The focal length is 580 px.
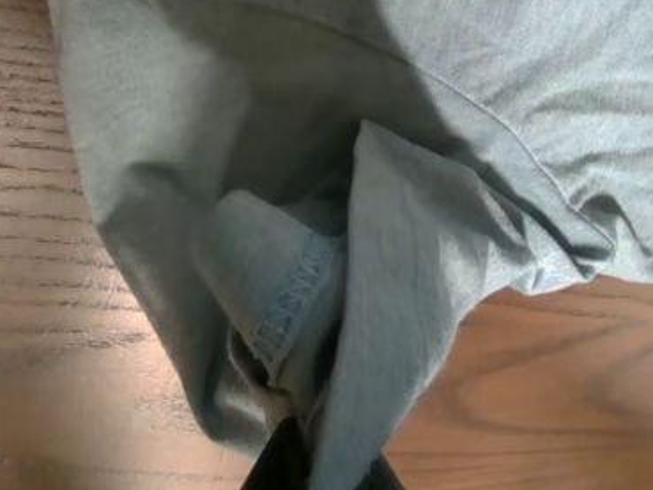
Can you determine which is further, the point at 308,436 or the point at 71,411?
the point at 71,411

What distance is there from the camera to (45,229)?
15.3cm

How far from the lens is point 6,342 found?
16.7 centimetres

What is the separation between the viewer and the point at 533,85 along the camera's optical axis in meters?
0.176

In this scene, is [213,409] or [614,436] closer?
[213,409]

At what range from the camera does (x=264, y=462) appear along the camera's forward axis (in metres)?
0.076

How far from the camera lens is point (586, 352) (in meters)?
0.270

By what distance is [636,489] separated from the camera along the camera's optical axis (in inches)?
14.77

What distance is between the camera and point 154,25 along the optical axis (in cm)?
13.5

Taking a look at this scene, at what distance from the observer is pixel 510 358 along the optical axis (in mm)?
252

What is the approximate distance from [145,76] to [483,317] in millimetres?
158

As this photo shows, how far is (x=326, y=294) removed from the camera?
109 mm

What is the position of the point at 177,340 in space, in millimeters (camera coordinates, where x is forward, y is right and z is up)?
(172, -45, -29)

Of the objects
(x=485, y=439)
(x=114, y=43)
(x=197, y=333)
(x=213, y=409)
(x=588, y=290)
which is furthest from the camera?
(x=485, y=439)

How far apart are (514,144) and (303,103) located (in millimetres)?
73

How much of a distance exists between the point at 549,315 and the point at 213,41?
180 millimetres

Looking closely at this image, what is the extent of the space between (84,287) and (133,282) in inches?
0.64

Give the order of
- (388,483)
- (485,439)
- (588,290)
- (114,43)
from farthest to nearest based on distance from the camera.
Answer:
(485,439) > (588,290) > (114,43) > (388,483)

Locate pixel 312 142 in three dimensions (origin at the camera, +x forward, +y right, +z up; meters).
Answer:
(0.164, -0.004, 0.029)

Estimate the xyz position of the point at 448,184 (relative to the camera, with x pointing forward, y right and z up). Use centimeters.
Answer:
(17.7, 3.7, 1.8)

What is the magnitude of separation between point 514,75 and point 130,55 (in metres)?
0.109

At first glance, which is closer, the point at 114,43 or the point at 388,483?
the point at 388,483

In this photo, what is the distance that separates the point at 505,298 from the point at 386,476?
168 millimetres
